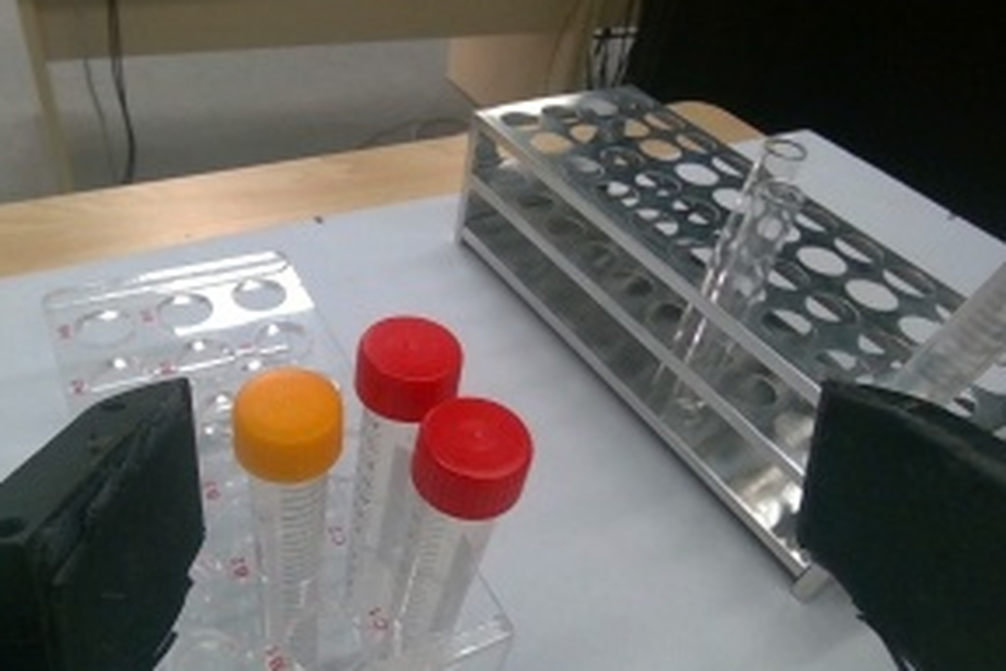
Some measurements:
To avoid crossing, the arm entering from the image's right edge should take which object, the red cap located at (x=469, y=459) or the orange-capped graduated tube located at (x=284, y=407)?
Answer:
the red cap
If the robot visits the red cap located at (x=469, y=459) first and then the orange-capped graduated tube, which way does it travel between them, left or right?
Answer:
left
